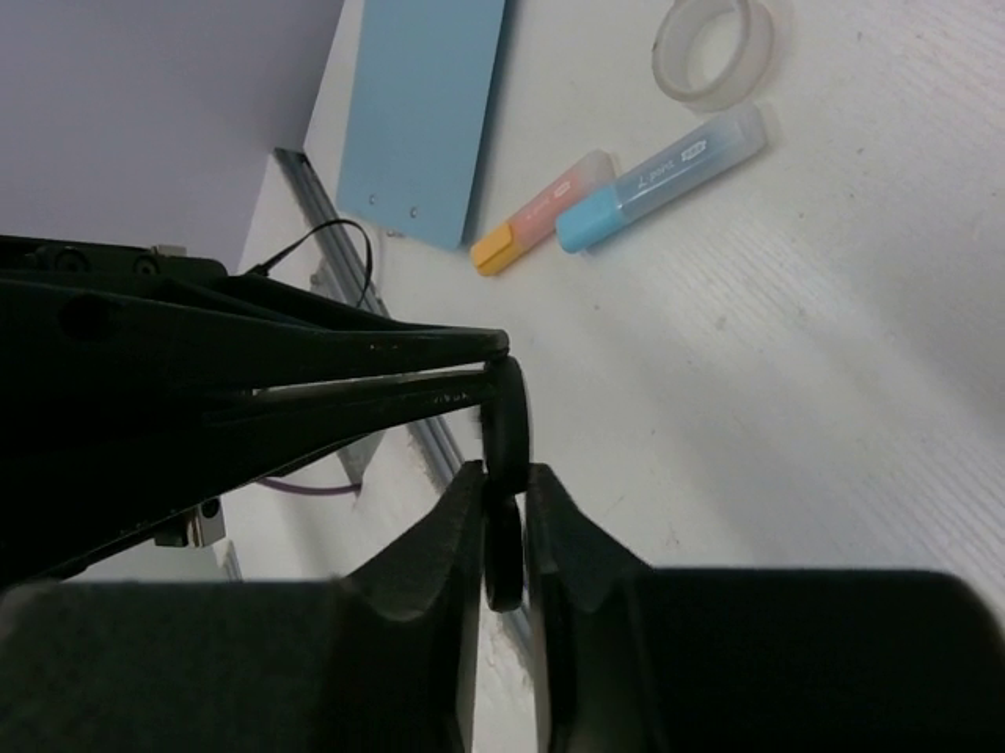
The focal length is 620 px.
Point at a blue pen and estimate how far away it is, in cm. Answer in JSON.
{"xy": [730, 137], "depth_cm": 26.4}
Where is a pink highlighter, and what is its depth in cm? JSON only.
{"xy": [531, 223], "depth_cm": 36.2}
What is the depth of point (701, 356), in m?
0.293
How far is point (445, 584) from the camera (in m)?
0.076
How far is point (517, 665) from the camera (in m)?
0.400
